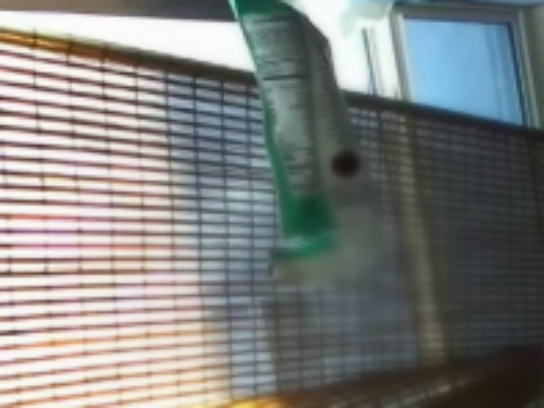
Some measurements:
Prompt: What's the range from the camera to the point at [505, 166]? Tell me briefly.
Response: About 1.89 meters.

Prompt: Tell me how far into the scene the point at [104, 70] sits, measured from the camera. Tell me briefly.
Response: The depth is 1.39 meters.

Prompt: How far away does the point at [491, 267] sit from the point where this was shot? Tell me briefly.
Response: The point at [491, 267] sits about 1.84 meters away.

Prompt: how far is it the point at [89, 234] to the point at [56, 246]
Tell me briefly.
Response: My estimate is 0.05 meters.

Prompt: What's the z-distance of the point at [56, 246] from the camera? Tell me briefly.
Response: I'd estimate 1.30 meters.

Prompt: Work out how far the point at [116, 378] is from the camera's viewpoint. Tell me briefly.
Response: Roughly 1.32 meters.

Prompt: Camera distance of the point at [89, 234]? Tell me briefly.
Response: The camera is 1.34 meters from the point at [89, 234].

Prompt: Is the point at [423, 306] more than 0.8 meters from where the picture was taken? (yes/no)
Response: Yes

